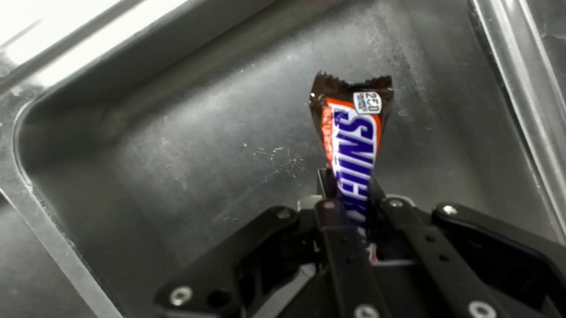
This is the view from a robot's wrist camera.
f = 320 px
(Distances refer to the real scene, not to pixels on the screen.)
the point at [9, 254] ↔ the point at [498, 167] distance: 59.3cm.
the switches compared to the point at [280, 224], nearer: Not in this picture.
